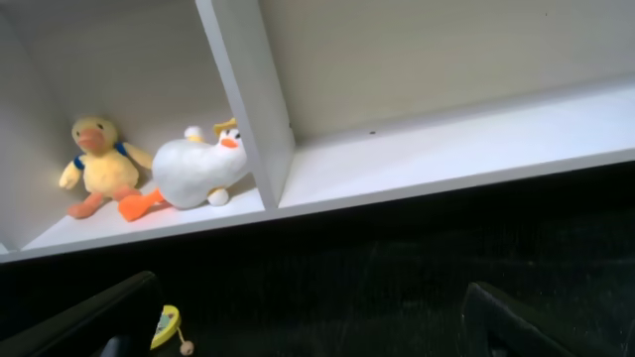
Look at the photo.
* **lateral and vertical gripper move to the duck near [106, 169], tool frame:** 28 cm to the left, then 11 cm down
